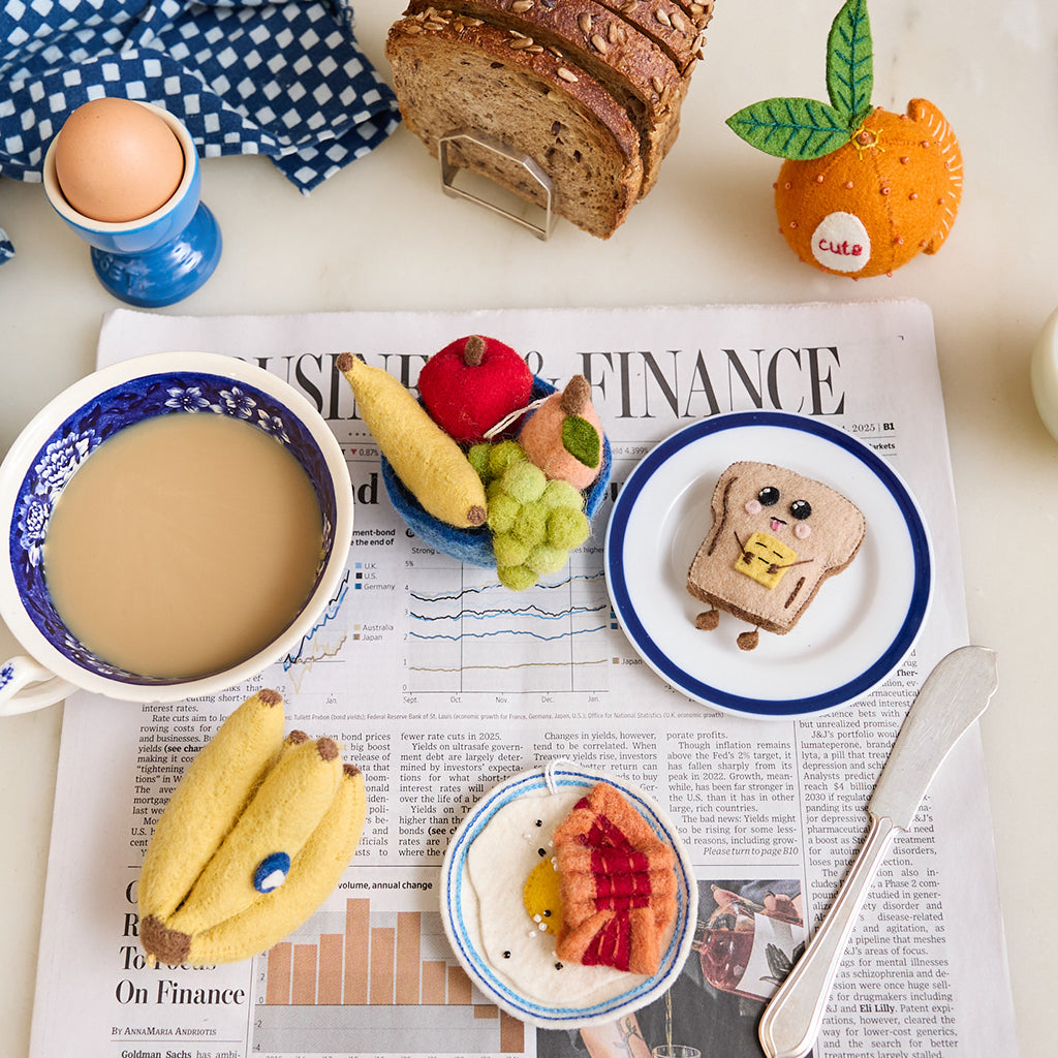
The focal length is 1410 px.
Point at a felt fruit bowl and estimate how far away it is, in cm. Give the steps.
Location: (477, 536)
Opposite edges: (411, 530), (611, 460)
Span in pixels = √((611 − 411)² + (530 − 460)²) = 212 px
Physical span ≈ 7.0 cm
Distance from the camera = focal length × physical span ÷ span in pixels = 1410 × 7.0 ÷ 212 = 46.6 cm
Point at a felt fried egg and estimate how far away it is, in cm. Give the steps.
Location: (529, 905)
Opposite edges: (501, 807), (559, 1004)
Span in pixels = √((559 − 501)² + (1004 − 807)²) = 205 px
Physical span ≈ 6.9 cm
Distance from the camera = focal length × physical span ÷ span in pixels = 1410 × 6.9 ÷ 205 = 47.5 cm
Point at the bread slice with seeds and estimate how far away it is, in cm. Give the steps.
Location: (518, 115)
Opposite edges: (391, 30), (638, 194)
Span in pixels = √((638 − 391)² + (194 − 30)²) = 296 px
Physical span ≈ 10.3 cm
Distance from the camera = focal length × physical span ÷ span in pixels = 1410 × 10.3 ÷ 296 = 49.1 cm
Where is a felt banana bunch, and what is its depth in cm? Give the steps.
Location: (249, 840)
Opposite edges: (170, 963), (316, 739)
Span in pixels = √((316 − 170)² + (963 − 739)²) = 267 px
Physical span ≈ 8.6 cm
Distance from the camera = focal length × physical span ÷ span in pixels = 1410 × 8.6 ÷ 267 = 45.4 cm
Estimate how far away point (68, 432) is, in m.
0.46
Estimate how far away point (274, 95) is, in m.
0.55
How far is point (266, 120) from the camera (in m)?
0.55
